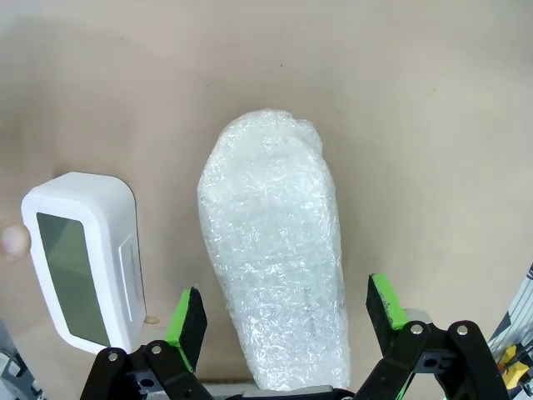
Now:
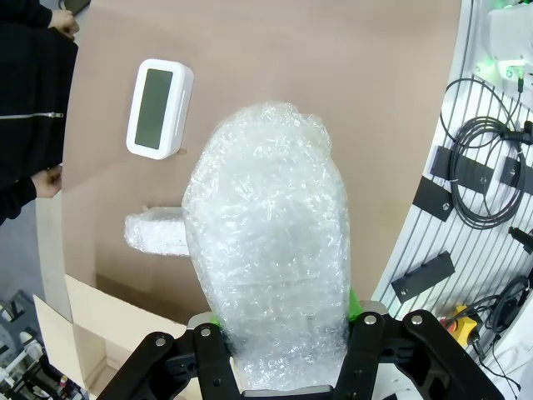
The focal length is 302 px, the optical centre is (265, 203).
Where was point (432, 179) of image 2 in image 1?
hidden
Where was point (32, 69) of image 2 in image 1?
out of view
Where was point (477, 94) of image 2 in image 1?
out of view
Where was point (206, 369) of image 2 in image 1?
on the gripper
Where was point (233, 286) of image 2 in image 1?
moved
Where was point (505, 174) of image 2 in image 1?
out of view
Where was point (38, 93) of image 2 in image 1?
out of view
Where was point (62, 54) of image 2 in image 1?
out of view
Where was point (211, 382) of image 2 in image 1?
on the gripper
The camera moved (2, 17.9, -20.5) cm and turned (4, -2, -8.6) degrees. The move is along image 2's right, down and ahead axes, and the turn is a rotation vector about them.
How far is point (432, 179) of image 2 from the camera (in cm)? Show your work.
Match in image 1: hidden, so can't triangulate
Estimated depth ~ 54.2 cm
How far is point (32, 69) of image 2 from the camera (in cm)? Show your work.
Match in image 1: out of view, so can't triangulate
Estimated depth ~ 38.5 cm
